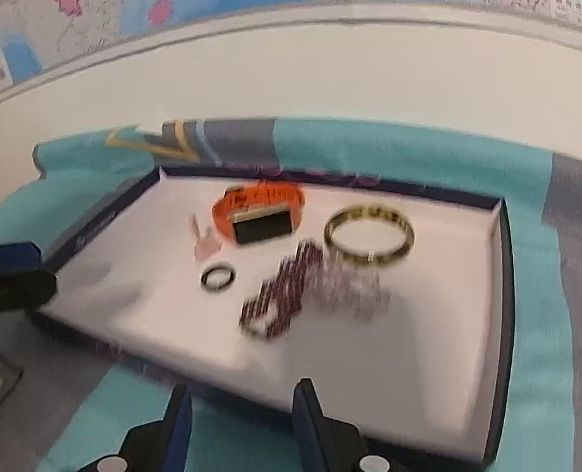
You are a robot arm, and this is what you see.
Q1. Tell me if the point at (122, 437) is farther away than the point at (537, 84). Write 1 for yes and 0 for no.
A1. 0

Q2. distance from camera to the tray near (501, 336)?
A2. 16.5 cm

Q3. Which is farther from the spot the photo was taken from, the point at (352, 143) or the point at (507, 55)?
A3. the point at (352, 143)

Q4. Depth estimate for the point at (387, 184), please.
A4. 27.2 cm

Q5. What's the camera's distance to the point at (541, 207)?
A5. 28.2 cm

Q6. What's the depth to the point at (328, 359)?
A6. 18.9 cm

